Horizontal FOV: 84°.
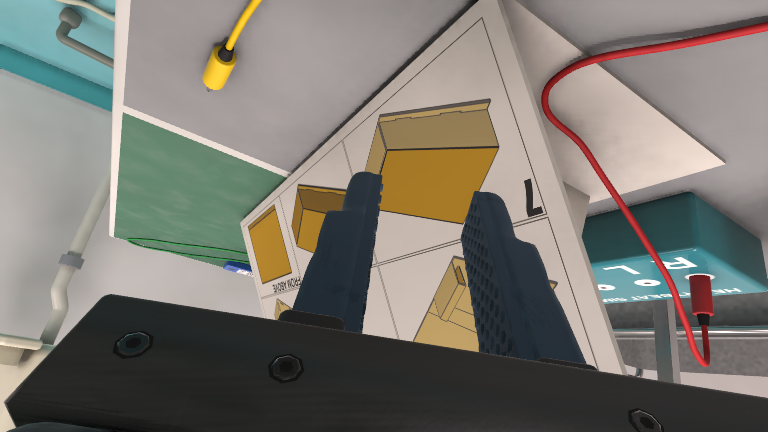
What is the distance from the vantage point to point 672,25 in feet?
0.60

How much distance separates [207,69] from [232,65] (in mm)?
18

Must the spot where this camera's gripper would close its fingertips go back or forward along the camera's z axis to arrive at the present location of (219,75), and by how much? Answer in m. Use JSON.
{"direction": "forward", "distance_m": 0.093}

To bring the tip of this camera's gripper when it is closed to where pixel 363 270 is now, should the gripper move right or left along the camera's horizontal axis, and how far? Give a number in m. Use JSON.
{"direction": "left", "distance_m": 0.019}

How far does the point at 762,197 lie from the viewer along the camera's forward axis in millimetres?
290

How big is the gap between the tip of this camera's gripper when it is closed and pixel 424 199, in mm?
79

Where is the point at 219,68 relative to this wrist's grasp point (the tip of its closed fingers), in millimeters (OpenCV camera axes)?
(-106, -79, 87)

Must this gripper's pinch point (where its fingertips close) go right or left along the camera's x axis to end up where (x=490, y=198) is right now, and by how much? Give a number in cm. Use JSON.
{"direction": "right", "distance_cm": 2.1}

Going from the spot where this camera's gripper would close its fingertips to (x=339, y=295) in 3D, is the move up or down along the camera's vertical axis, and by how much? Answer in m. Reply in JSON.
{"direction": "down", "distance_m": 0.020}

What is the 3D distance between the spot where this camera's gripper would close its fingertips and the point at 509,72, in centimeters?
7.0

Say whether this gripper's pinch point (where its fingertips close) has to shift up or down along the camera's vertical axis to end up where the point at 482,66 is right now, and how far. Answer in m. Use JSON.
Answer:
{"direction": "up", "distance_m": 0.061}

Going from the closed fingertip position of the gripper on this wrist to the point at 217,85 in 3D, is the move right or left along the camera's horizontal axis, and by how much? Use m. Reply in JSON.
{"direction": "left", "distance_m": 0.113}

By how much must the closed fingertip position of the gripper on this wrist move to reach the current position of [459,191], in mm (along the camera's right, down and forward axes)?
(23, -9, 56)

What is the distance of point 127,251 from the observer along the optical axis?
5.838 ft

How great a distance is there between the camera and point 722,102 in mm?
217

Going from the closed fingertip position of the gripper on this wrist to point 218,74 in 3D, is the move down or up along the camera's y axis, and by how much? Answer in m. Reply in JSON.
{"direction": "up", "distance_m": 0.077}

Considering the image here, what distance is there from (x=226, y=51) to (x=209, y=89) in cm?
4.5

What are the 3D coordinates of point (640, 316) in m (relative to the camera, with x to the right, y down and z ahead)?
(0.605, 0.237, 1.010)

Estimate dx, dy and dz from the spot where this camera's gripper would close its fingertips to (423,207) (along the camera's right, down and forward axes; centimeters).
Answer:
(0.8, -0.1, 8.1)
